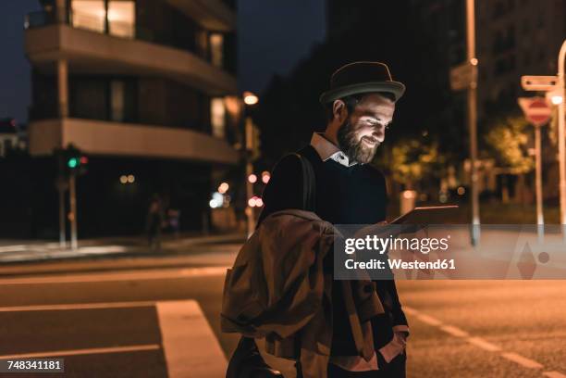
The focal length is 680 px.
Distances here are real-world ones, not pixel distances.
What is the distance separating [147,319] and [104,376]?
9.47ft

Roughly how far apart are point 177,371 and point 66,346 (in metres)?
1.79

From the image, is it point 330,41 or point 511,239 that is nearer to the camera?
point 511,239

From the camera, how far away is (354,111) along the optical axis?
2.40m

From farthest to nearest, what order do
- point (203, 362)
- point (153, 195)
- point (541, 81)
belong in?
point (153, 195), point (541, 81), point (203, 362)

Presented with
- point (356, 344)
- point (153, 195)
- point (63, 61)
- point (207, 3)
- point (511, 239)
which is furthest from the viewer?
point (207, 3)

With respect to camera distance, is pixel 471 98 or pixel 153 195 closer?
pixel 471 98

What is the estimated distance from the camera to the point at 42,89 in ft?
105

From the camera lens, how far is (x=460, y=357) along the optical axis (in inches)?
257

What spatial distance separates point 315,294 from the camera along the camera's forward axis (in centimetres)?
212

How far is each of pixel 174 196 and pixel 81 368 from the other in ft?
92.9

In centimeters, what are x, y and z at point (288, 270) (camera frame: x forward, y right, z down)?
(212, 2, 25)

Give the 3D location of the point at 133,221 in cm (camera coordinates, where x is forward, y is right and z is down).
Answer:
(3284, -718, 158)

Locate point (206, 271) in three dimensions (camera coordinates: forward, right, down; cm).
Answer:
(1514, -169, 183)

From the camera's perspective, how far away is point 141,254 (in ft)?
68.9

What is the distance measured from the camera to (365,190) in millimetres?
2502

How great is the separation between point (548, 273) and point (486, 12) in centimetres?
5252

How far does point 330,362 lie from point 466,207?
30861mm

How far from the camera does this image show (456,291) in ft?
36.7

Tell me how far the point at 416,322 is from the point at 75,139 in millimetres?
23198

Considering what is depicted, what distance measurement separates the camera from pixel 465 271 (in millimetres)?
3350

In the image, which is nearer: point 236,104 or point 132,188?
point 236,104

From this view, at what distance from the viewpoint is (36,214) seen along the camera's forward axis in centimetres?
3145
